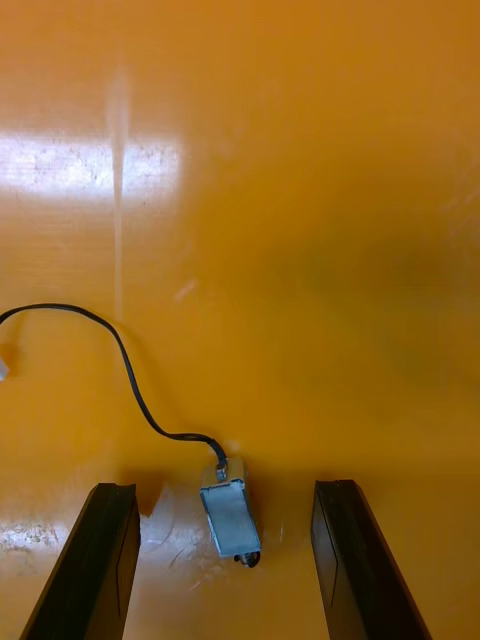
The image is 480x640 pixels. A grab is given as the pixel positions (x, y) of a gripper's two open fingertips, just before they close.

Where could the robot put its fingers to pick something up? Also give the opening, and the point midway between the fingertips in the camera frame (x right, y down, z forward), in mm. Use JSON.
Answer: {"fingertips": [[174, 522], [299, 495]], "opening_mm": 34, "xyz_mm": [2, 53, 104]}

